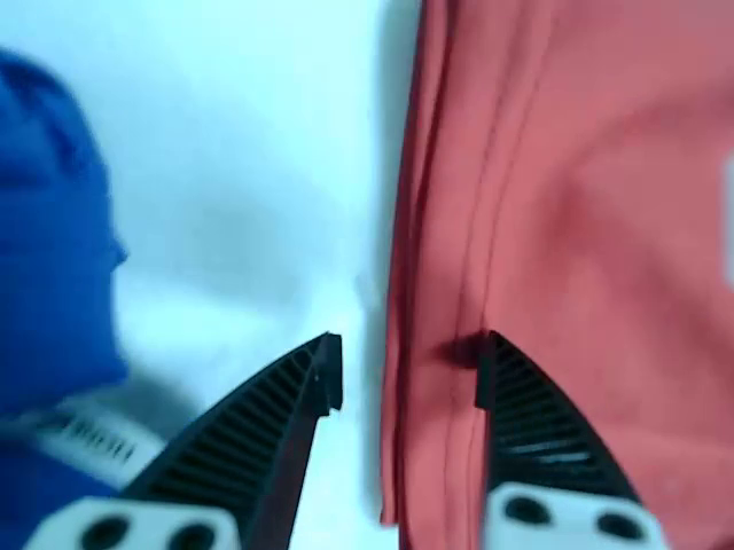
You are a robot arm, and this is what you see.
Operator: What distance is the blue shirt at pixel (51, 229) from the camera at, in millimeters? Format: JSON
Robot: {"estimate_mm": 106}
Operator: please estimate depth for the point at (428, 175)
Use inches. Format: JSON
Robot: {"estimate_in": 5}
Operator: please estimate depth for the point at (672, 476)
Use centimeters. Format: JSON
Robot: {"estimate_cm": 15}
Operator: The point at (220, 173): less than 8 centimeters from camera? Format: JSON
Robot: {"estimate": false}
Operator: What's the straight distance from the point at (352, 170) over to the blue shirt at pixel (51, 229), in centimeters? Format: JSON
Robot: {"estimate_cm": 7}
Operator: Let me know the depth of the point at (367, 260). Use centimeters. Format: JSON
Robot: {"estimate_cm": 13}
